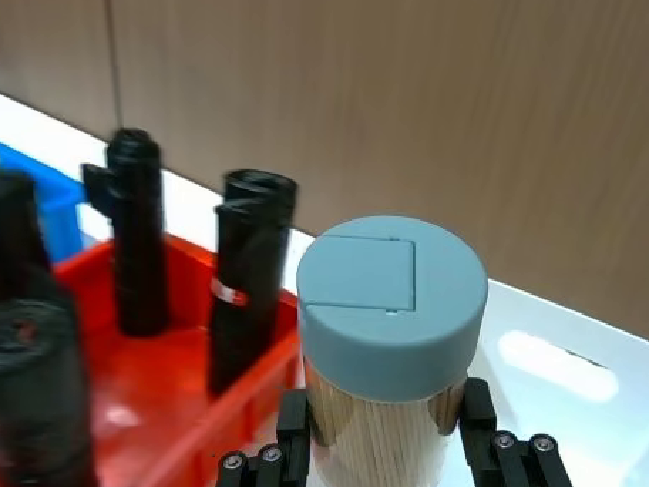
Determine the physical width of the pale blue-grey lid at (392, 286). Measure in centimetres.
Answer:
I'd say 4.1 centimetres.
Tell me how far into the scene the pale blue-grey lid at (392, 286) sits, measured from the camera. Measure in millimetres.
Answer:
Maybe 128 millimetres.
